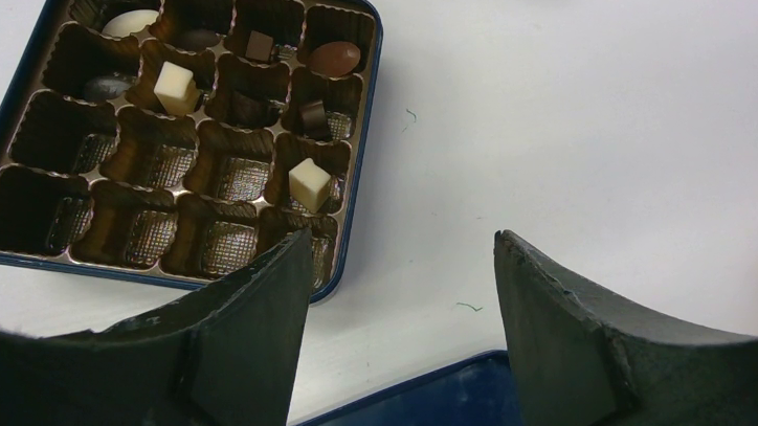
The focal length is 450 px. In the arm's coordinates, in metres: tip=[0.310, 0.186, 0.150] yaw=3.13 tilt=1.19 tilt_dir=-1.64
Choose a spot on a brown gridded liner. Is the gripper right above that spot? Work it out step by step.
Brown gridded liner: at (142, 192)
Going straight down, the gripper lands at: (369, 279)
Gap right in the image ≈ -0.125 m
Gap up in the image ≈ 0.041 m
Image right, in the arm's axes = (cos(yaw), sin(yaw)) = (cos(3.13), sin(3.13)) = (-1.000, 0.012)
Image up, in the arm's axes = (-sin(yaw), cos(yaw)) = (-0.012, -1.000)
Move = gap right * image right + gap up * image up = -0.125 * (-1.000, 0.012) + 0.041 * (-0.012, -1.000) = (0.125, -0.043) m
Target = tip + move = (0.310, 0.186) + (0.125, -0.043) = (0.435, 0.143) m
Length of the move = sqrt(0.125^2 + (-0.043)^2) = 0.132 m
Lined up (within 0.02 m)? 0.132 >= 0.02, so no
